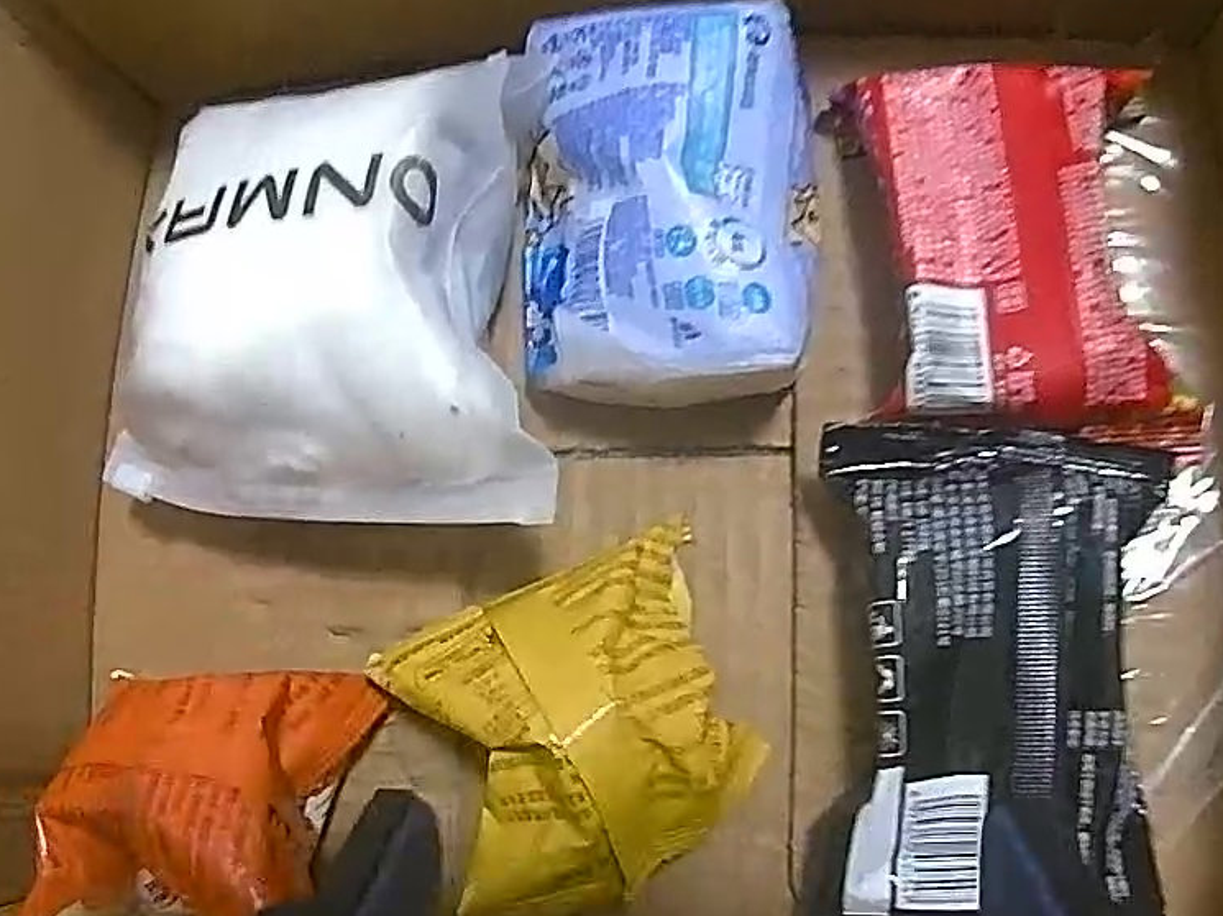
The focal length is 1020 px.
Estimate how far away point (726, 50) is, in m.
0.213
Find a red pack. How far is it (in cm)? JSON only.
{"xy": [1012, 240], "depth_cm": 20.7}
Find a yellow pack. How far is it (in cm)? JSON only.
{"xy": [585, 729], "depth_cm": 18.9}
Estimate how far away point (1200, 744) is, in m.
0.220
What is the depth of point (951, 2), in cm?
23.4
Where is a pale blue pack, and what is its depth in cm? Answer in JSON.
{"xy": [665, 204], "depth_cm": 21.0}
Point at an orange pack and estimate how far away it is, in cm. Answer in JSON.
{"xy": [189, 796], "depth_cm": 18.9}
